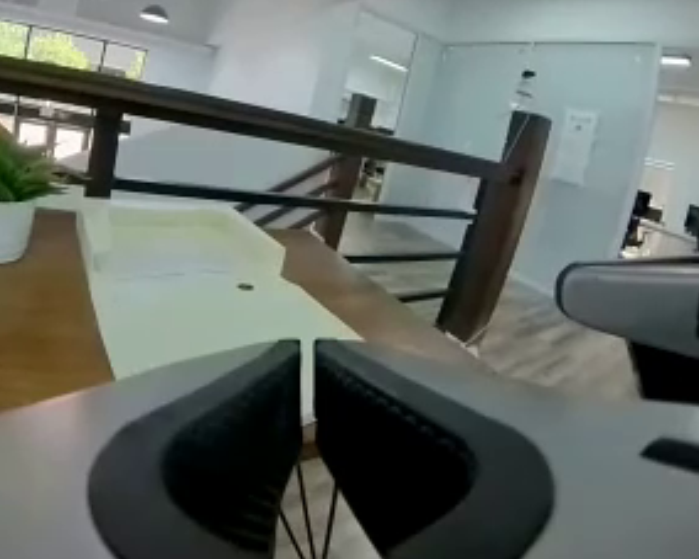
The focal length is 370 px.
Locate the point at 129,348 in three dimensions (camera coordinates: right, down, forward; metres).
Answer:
(-0.244, 0.089, 0.392)

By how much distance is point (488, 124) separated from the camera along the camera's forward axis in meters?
3.638

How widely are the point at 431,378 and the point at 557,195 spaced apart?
3772mm

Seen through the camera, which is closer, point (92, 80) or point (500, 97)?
point (92, 80)

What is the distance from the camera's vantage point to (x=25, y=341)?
0.330 m

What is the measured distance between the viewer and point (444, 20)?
3.648 metres

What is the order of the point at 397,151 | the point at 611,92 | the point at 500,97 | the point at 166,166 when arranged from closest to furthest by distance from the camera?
the point at 397,151 → the point at 166,166 → the point at 611,92 → the point at 500,97

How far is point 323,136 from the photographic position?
93.3 cm

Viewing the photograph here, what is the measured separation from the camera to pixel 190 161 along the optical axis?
209.9 centimetres

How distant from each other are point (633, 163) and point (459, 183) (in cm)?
165.9

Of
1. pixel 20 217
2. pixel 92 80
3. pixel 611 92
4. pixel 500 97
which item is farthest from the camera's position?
pixel 500 97

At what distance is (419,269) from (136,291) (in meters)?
2.874

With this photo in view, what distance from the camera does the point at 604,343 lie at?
271.6 centimetres

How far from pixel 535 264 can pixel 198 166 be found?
3.109 m

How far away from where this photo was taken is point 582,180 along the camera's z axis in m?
3.055

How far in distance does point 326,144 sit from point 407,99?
11.938 feet

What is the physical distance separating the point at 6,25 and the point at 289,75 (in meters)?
4.358

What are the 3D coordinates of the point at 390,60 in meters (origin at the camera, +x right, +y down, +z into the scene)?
(0.524, -2.469, 3.762)

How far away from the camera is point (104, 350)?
1.226 feet

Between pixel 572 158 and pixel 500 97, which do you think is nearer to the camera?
pixel 572 158

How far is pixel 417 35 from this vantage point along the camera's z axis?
3.713 meters

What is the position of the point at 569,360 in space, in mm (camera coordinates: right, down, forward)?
(1424, 584, 2379)

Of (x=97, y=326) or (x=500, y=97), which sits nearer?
(x=97, y=326)
